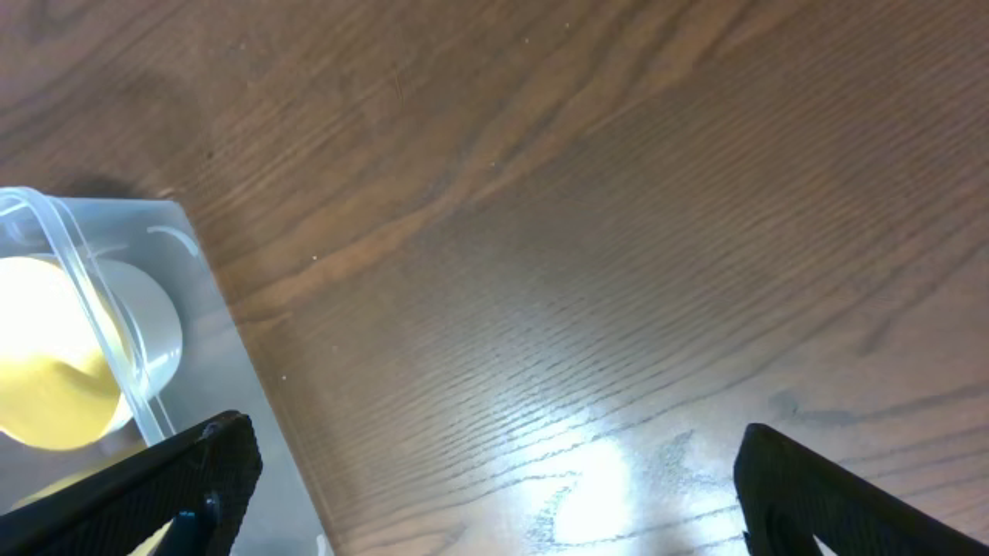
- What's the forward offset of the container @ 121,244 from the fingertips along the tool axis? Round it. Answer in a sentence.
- The gripper's remaining advance to be level with the container @ 121,244 is 18 cm.
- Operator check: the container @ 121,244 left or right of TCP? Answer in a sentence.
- To reach the container @ 121,244, the hand has to go left.
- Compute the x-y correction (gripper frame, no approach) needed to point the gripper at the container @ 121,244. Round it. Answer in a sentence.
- To center the container @ 121,244 on the tool axis, the gripper moves 20 cm to the left and 3 cm down.
